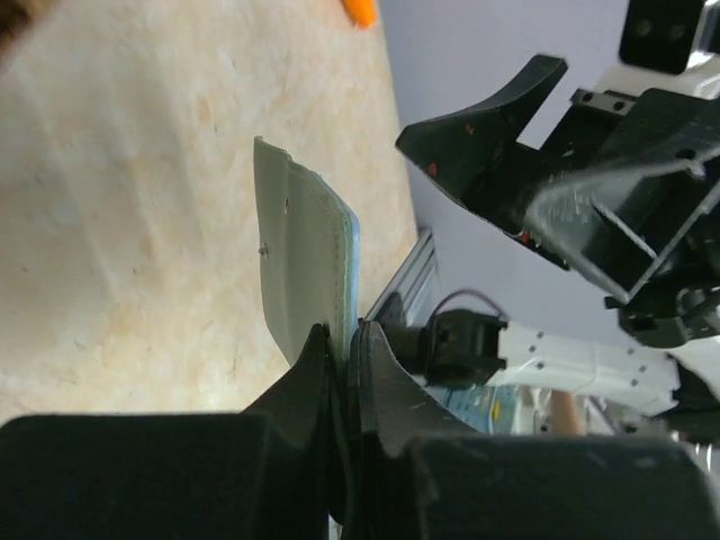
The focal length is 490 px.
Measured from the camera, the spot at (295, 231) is 15.5 centimeters away.
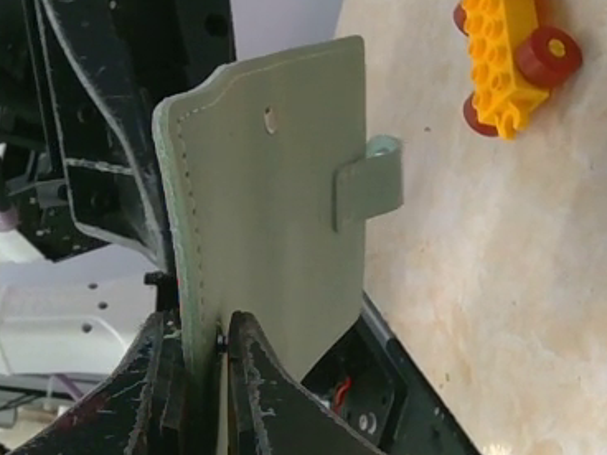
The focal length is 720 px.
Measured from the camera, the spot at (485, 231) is 40.5 centimeters away.
